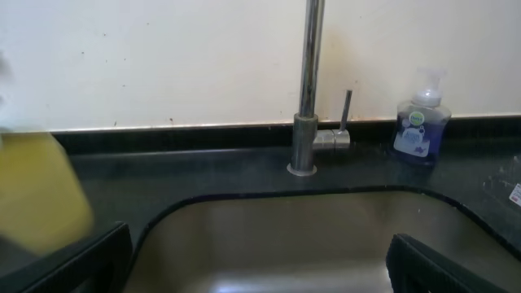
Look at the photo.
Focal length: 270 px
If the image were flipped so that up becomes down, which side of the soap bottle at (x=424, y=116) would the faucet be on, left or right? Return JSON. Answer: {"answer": "left"}
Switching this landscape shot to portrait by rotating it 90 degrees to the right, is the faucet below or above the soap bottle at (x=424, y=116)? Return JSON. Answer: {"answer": "above"}
